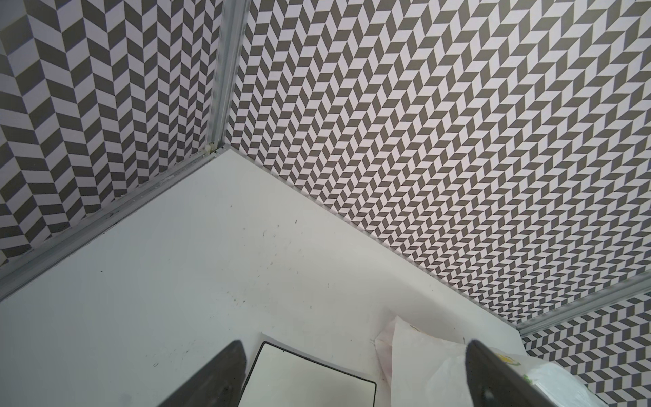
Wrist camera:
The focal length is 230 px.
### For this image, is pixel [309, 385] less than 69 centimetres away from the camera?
Yep

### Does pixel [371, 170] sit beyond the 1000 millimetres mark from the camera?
Nope

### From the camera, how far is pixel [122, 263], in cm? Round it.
That's 34 centimetres.

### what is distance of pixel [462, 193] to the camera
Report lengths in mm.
It's roughly 594 millimetres from the lens.

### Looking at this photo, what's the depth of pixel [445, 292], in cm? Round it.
71 centimetres, roughly.

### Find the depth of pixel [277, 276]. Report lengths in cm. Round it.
Maybe 46 centimetres.

